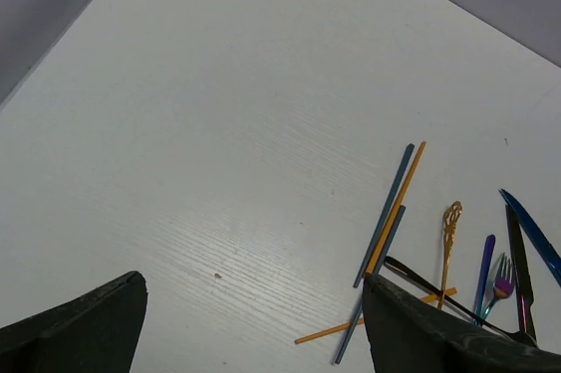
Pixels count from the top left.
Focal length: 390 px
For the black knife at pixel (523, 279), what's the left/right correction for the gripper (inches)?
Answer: right: 11.8 in
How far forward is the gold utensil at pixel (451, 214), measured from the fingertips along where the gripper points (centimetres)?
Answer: 21.9 cm
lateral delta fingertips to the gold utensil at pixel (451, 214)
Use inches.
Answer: right: 8.4 in
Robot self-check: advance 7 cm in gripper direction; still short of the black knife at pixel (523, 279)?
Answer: yes
